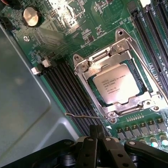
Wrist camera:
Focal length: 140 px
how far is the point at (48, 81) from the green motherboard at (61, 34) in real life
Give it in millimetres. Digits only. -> 64
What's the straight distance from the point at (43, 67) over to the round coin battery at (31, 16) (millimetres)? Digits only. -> 59
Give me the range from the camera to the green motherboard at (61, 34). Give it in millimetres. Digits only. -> 162
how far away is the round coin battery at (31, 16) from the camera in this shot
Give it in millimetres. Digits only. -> 159
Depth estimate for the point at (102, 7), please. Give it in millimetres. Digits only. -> 138
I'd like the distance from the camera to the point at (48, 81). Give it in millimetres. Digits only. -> 186
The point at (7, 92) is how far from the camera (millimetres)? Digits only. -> 148
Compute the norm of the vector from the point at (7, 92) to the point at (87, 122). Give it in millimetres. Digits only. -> 110
